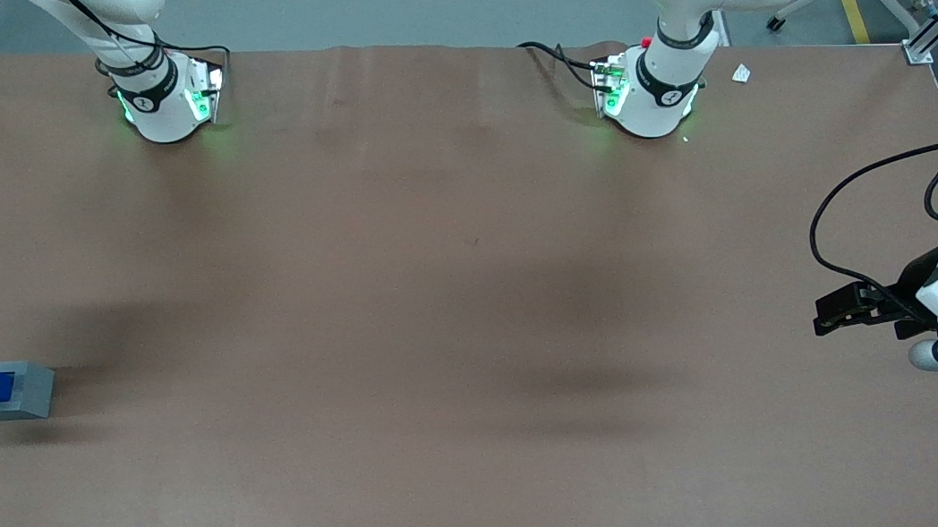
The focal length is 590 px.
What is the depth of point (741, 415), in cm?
106.3
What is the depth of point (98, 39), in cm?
104.8
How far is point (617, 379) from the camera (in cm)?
108.7
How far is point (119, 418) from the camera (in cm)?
108.4
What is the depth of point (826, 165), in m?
1.248
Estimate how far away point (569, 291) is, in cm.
115.7
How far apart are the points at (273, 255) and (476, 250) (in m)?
0.411
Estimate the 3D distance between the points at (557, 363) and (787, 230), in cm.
56.1
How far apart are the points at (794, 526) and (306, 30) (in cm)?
239.2
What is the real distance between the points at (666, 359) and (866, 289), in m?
0.522
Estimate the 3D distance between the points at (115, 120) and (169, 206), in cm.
25.8
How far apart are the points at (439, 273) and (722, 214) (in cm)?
59.3
